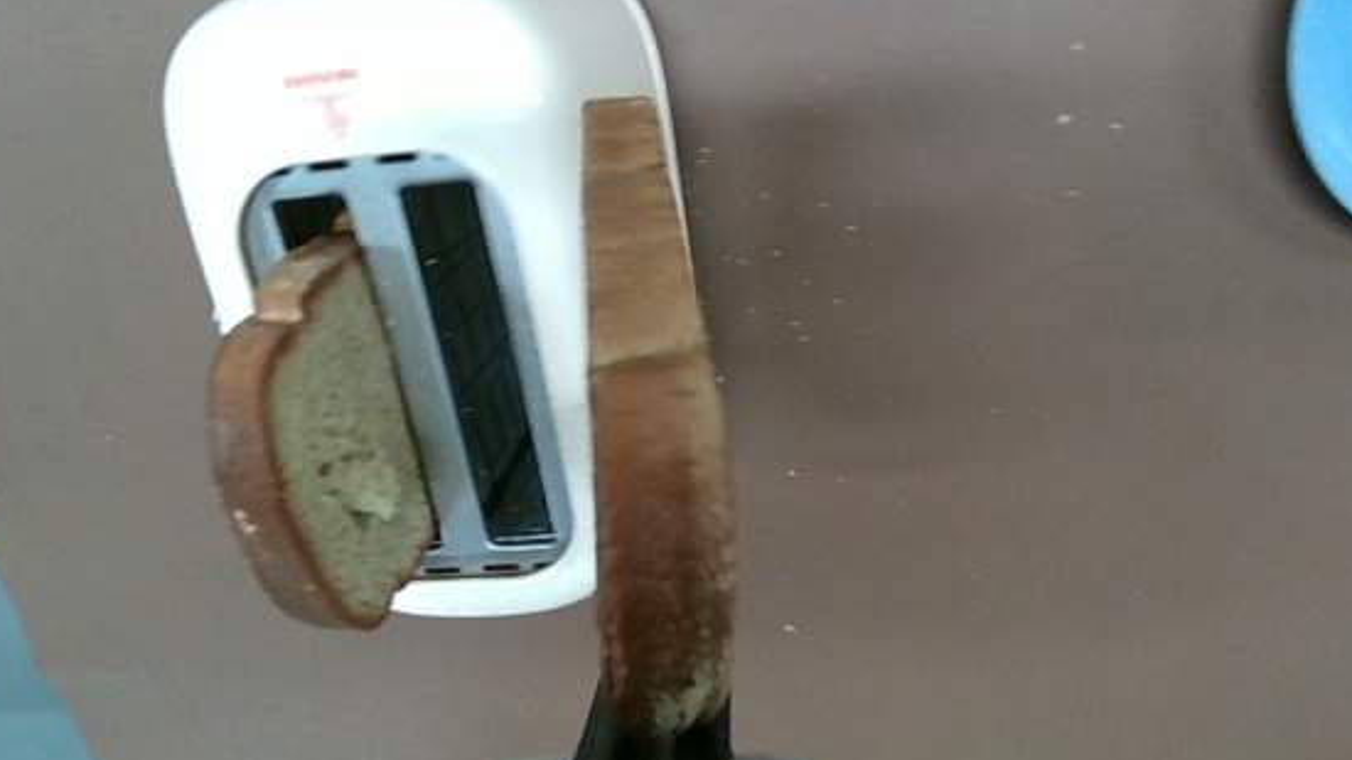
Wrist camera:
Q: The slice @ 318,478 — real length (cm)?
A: around 10.4cm
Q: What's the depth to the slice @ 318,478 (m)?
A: It's about 0.263m away.
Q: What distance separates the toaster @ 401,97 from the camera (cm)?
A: I'd say 26.5cm.
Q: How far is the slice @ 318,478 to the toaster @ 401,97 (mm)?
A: It's about 108mm.
